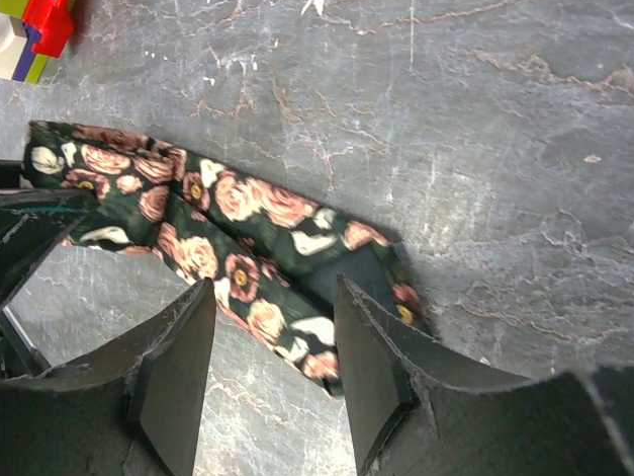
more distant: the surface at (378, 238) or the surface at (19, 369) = The surface at (19, 369)
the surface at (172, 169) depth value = 24 cm
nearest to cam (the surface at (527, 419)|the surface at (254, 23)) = The surface at (527, 419)
